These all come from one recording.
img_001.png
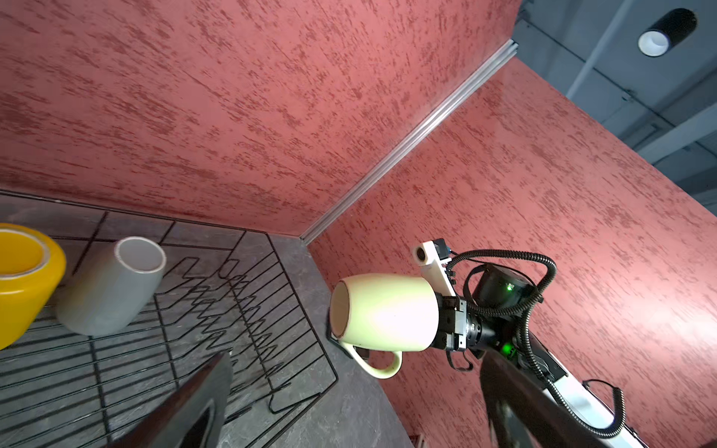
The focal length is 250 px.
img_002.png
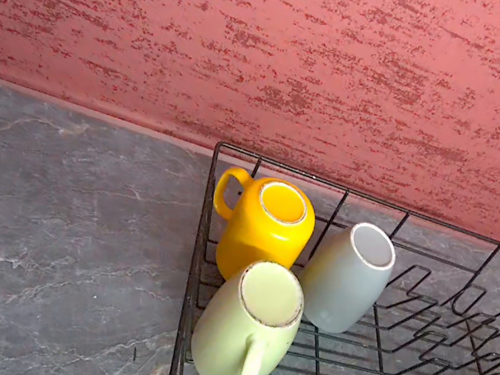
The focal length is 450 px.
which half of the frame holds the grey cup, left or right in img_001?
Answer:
left
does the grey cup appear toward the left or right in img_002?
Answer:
right
